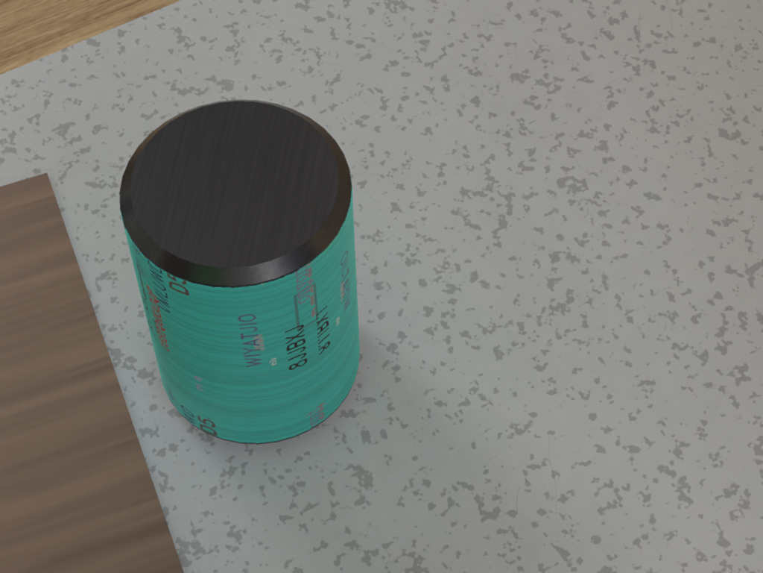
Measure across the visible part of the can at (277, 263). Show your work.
Physical span ~ 7.2 cm
Endpoints: (141, 297), (354, 245)
Apparent span = sqrt((354 - 141)**2 + (297 - 245)**2) = 219 px
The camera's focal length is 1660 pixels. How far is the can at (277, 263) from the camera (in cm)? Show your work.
Depth = focal length * physical span / apparent span = 1660 * 7.2 / 219 = 54.6 cm
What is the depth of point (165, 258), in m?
0.510
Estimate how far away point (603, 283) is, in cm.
63.3
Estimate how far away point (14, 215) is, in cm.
65.1
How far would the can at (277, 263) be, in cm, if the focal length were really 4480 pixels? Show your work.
Depth = focal length * physical span / apparent span = 4480 * 7.2 / 219 = 147.3 cm
